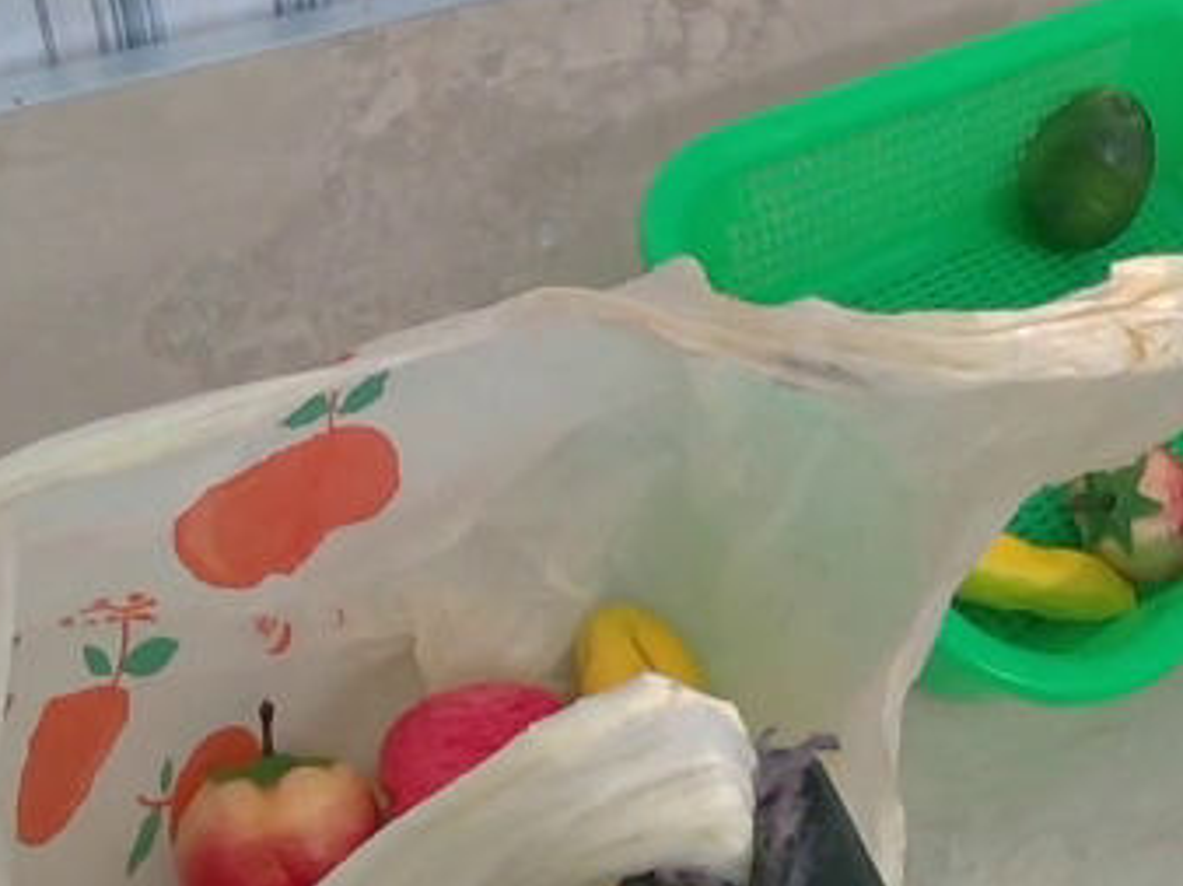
Operator: Edge to edge, how wide is the avocado at (1090, 166), in inches?
Robot: 2.5 inches or so.
Operator: The banana at (1044, 579) or the red apple at (267, 838), farther from camera?
Robot: The banana.
Operator: Farther one, the avocado at (1090, 166) or the strawberry at (1149, 516)?
Robot: The avocado is farther.
